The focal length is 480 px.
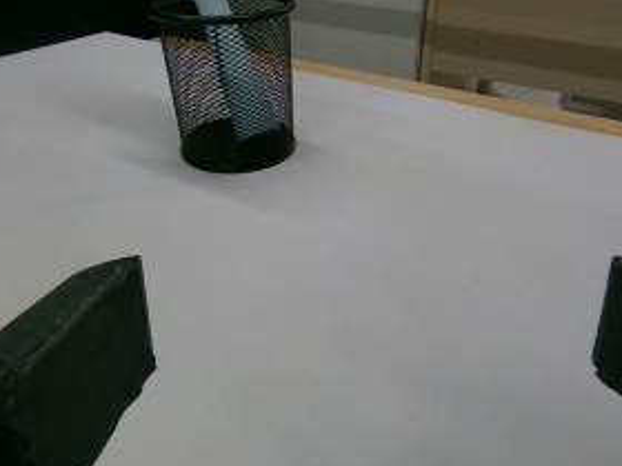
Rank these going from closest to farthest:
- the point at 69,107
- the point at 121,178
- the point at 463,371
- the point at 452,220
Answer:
the point at 463,371
the point at 452,220
the point at 121,178
the point at 69,107

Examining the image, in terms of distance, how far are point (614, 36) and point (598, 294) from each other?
1.263 meters

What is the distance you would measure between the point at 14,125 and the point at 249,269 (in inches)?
11.25

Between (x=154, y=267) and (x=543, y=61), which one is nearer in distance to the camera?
(x=154, y=267)

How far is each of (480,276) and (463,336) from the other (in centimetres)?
4.3

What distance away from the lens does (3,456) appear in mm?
59

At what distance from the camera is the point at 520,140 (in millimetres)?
357

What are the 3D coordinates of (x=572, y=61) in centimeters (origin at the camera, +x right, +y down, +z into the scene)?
(69.8, -46.0, 126.8)

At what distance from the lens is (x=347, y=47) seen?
1.586 metres

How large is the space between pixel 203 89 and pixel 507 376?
0.230 meters

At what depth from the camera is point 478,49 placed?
139.4 cm

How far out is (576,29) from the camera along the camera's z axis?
1.224 m

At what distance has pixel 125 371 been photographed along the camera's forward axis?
81 mm

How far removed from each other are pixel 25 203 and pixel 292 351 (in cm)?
20.7

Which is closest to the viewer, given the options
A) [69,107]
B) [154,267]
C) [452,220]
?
[154,267]

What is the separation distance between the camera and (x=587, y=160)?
0.330 meters

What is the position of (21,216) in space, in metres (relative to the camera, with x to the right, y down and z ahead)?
(-0.169, -0.010, 0.287)

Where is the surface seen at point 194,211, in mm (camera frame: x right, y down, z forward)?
(-68, -12, 287)

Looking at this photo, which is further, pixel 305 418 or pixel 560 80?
pixel 560 80

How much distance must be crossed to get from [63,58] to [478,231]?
0.524 m

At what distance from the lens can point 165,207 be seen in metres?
0.292

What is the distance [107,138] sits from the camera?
1.237ft

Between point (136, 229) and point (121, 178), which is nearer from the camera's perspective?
point (136, 229)
